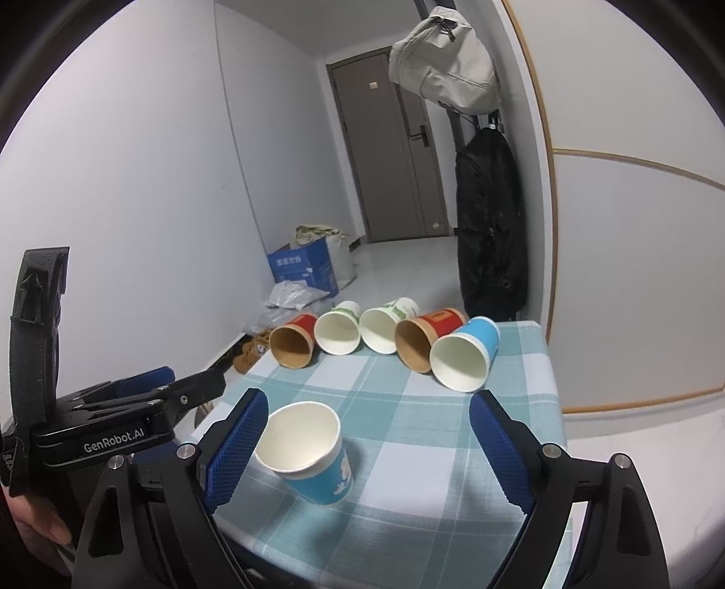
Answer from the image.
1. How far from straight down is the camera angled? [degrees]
69
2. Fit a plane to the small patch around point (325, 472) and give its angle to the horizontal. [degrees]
84
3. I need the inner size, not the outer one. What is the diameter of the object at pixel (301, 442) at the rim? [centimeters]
6
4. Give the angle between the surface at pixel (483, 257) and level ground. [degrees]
88
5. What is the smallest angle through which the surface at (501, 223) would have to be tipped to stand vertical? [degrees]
5
